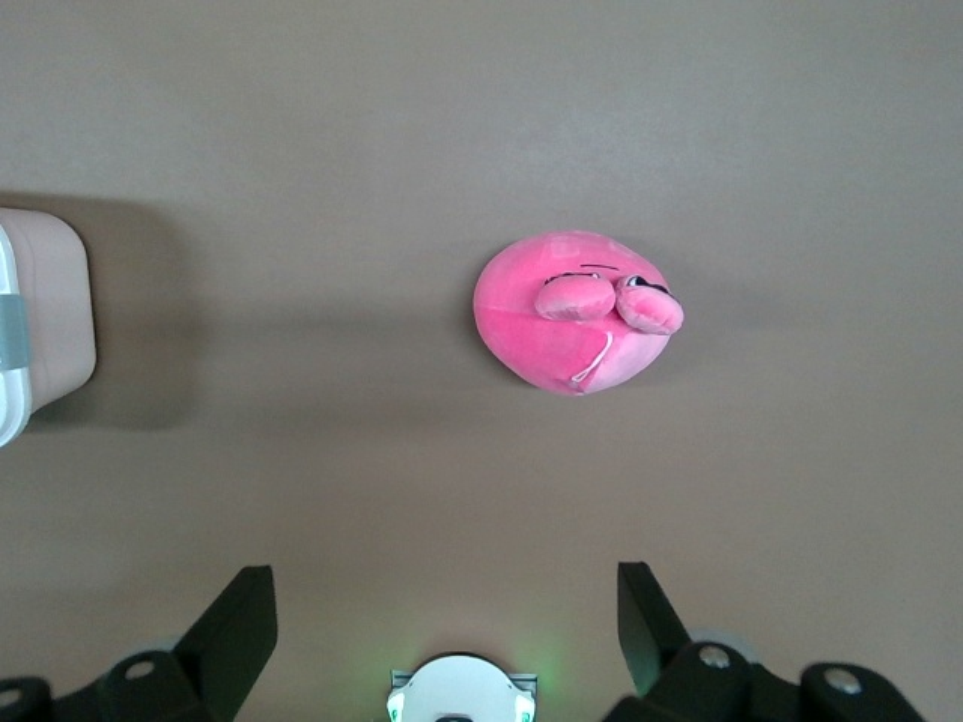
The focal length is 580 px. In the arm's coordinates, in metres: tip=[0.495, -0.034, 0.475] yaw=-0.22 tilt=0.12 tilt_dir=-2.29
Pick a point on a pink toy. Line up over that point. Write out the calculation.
Pink toy: pixel (577, 312)
Spot straight below the gripper: (493, 335)
Offset right in the picture ≈ 0.065 m
Offset up in the picture ≈ 0.035 m
Picture right, in the arm's axes = (cos(yaw), sin(yaw)) = (cos(-0.22), sin(-0.22)) = (0.976, -0.218)
Picture up, in the arm's axes = (-sin(yaw), cos(yaw)) = (0.218, 0.976)
Move = offset right * picture right + offset up * picture up = 0.065 * (0.976, -0.218) + 0.035 * (0.218, 0.976) = (0.071, 0.020) m
Goal = tip + move = (0.495, -0.034) + (0.071, 0.020) = (0.566, -0.014) m
Length of the move = sqrt(0.071^2 + 0.020^2) = 0.074 m
Lined up before moving (within 0.02 m)? 0.074 >= 0.02, so no
